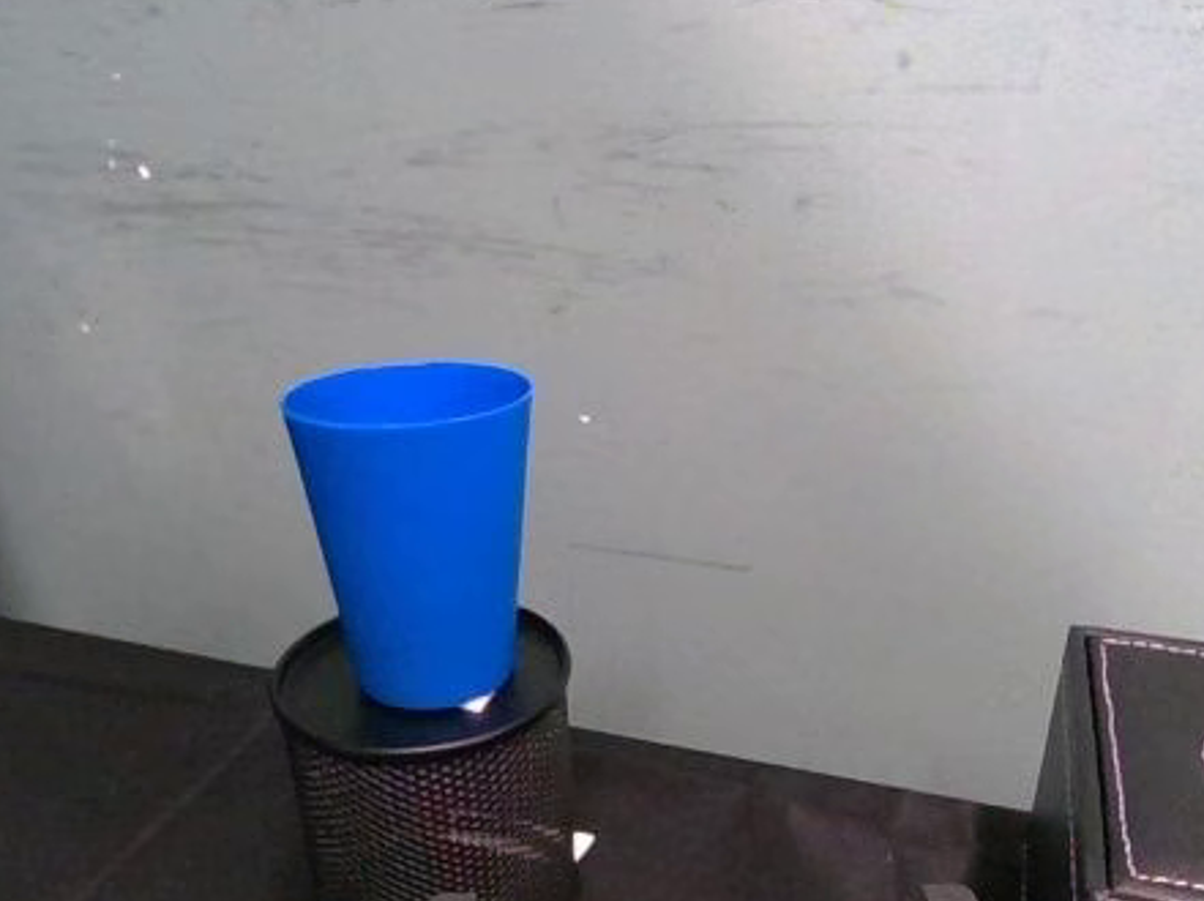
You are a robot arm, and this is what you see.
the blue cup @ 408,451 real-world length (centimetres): 9.5
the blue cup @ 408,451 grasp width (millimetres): 51
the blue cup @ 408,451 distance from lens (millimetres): 248
